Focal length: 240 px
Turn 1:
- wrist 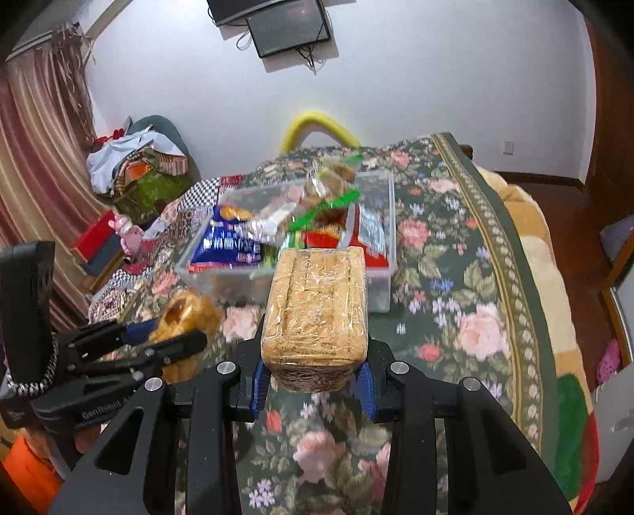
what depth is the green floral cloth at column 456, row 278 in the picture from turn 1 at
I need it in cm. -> 22.9 centimetres
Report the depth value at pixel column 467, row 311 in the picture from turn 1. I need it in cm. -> 19.8 centimetres
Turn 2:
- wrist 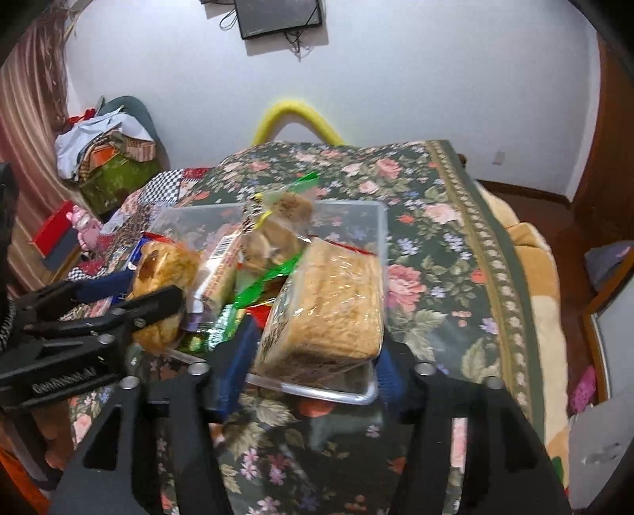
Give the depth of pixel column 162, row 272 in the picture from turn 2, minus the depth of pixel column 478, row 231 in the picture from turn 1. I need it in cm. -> -11.5 centimetres
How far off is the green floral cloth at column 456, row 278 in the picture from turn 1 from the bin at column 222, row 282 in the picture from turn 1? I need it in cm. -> 25.9 centimetres
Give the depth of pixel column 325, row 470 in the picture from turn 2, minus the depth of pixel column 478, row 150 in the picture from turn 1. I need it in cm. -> -102.9 centimetres
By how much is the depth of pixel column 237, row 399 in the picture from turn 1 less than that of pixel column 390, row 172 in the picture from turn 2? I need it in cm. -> 33.9 centimetres
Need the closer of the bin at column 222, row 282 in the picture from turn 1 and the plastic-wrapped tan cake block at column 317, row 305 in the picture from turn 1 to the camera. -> the plastic-wrapped tan cake block
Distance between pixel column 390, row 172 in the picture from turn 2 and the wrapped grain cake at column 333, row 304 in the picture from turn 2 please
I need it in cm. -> 38.6 centimetres
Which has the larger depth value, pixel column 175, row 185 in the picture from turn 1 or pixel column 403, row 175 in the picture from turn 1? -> pixel column 175, row 185 in the picture from turn 1
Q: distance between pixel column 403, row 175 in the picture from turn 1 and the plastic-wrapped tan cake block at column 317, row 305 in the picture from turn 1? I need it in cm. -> 43.6 centimetres
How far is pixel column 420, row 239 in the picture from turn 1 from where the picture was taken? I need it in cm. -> 28.9 centimetres
